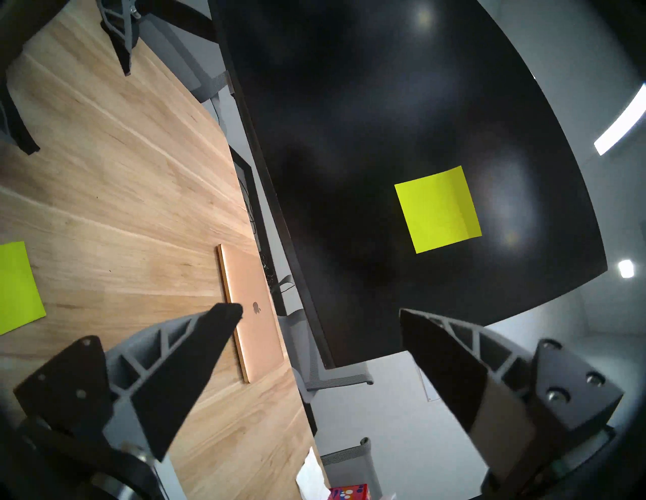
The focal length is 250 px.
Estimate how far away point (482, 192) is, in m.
0.245
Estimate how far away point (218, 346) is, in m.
0.087
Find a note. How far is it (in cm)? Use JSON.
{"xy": [440, 216], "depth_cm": 25.5}
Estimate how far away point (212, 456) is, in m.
0.309
